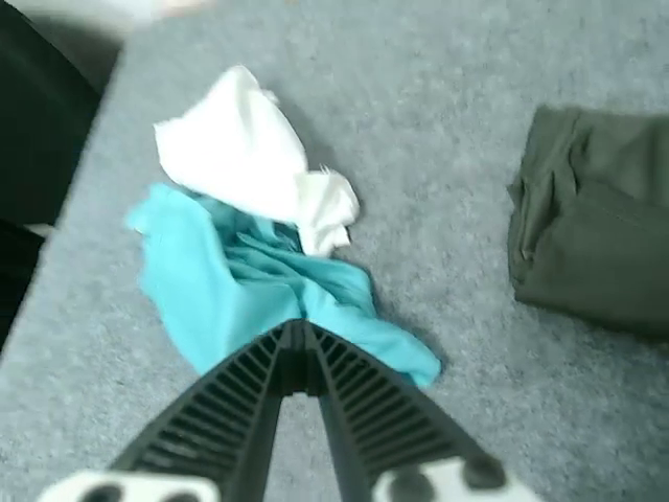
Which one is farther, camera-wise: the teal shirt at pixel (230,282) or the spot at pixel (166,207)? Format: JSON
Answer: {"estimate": "spot at pixel (166,207)"}
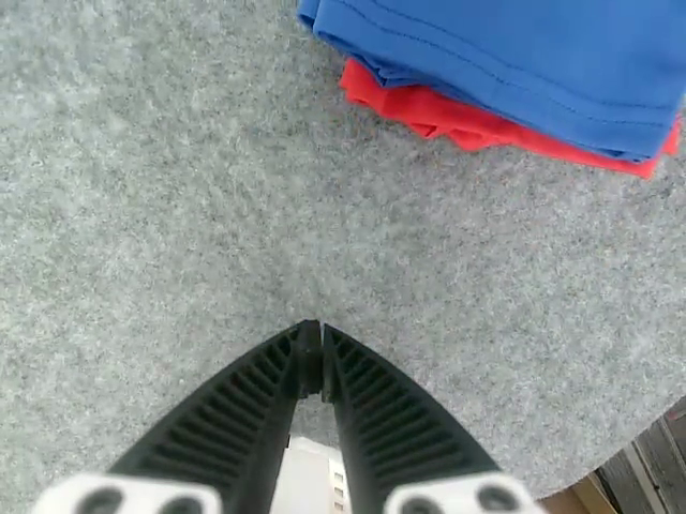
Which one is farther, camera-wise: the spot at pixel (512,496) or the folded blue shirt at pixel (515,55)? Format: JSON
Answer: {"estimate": "folded blue shirt at pixel (515,55)"}
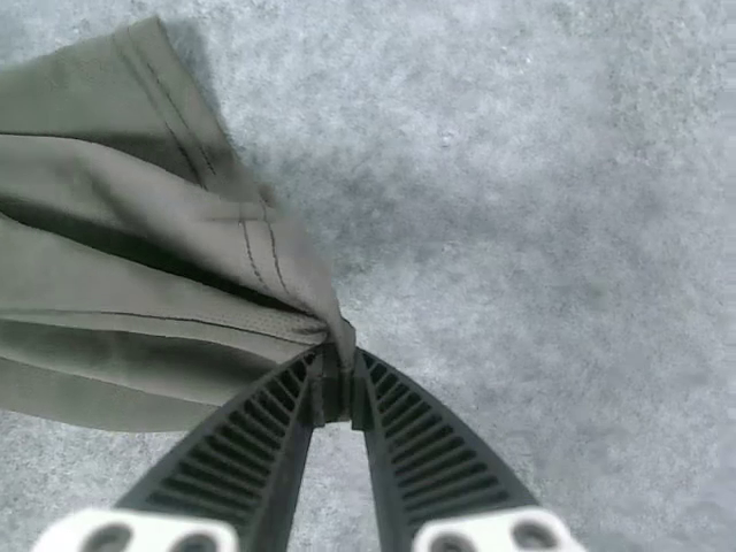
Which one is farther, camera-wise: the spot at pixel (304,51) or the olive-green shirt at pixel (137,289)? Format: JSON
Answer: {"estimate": "spot at pixel (304,51)"}
